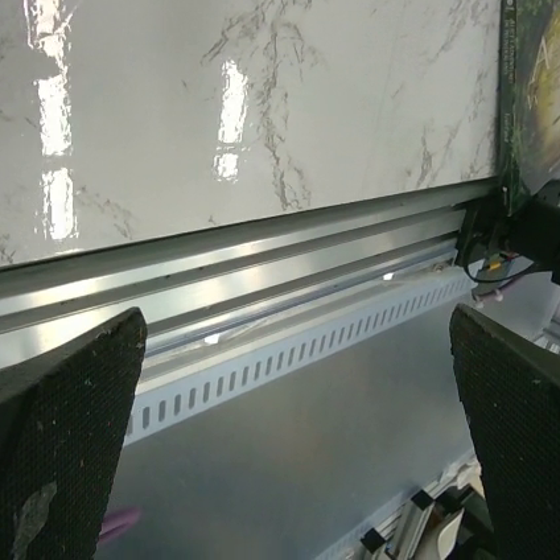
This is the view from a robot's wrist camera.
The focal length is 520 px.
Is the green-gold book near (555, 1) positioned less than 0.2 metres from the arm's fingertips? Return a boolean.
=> False
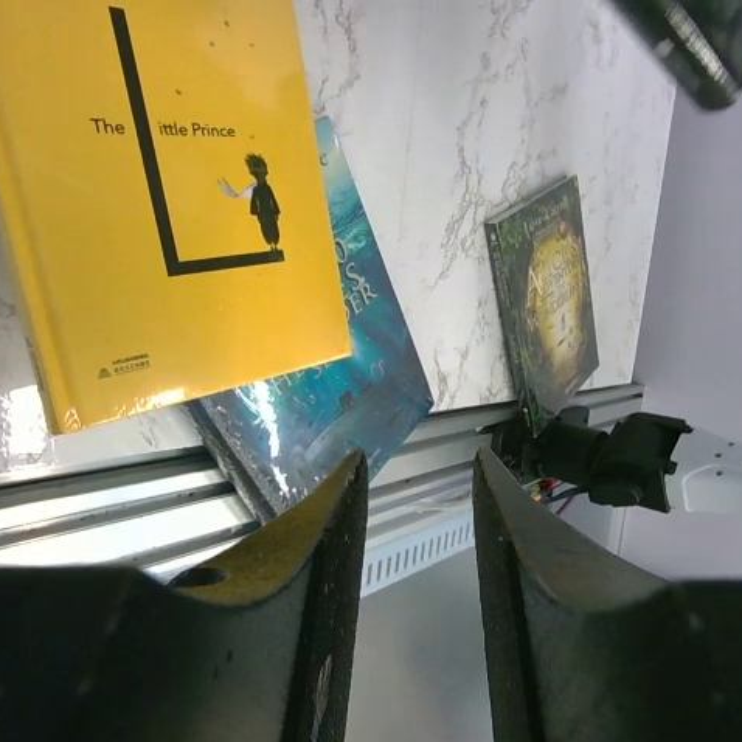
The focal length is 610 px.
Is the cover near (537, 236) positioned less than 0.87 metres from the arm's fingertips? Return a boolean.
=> True
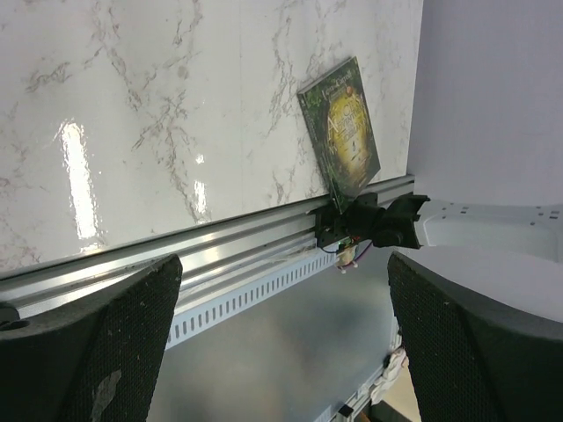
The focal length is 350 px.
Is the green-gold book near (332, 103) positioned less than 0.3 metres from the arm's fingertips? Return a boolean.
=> False
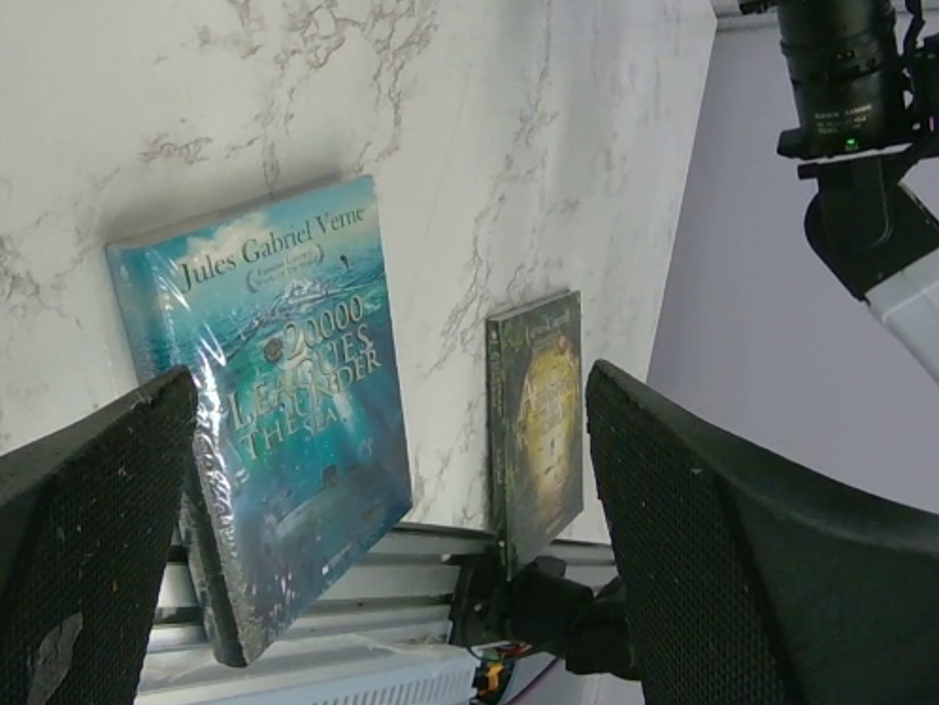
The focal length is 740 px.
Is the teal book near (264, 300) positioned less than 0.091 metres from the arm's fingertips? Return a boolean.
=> False
